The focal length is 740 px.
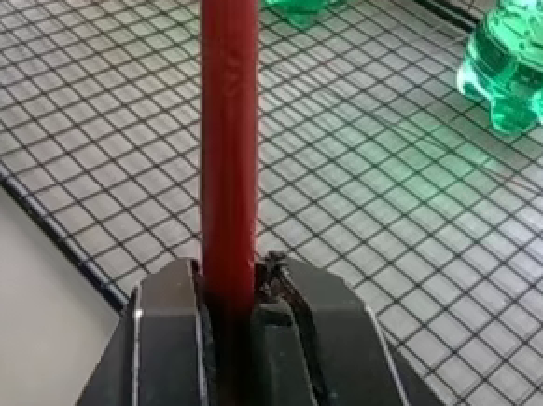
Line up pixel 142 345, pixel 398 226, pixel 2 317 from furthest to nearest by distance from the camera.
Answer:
pixel 398 226
pixel 2 317
pixel 142 345

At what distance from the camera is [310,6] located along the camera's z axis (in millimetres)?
360

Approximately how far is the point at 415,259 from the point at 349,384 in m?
0.22

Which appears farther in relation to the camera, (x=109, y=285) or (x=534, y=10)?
(x=534, y=10)

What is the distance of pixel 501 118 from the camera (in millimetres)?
343

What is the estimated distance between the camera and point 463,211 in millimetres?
305

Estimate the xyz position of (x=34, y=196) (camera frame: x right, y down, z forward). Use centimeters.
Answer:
(-8.6, -0.2, 25.9)

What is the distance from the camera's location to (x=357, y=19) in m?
0.39

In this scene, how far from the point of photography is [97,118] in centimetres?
29.5

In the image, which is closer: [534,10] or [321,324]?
[321,324]

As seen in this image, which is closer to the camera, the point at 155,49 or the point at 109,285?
the point at 109,285

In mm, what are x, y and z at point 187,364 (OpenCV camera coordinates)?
(-8, 15, 69)

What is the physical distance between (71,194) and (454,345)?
0.14 meters

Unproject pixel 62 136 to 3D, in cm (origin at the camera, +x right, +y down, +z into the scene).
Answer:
(-8.2, -2.6, 28.3)

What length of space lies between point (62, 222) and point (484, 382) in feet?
0.49

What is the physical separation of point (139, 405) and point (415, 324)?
0.671 ft

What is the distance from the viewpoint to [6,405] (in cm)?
20.4

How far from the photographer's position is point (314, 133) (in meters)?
0.32

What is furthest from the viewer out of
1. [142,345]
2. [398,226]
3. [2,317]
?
[398,226]

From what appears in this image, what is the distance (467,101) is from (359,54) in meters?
0.06

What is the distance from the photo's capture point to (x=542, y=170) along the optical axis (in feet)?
1.10

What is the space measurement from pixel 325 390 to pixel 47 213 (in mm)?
204

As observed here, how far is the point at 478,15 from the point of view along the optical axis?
15.89 inches
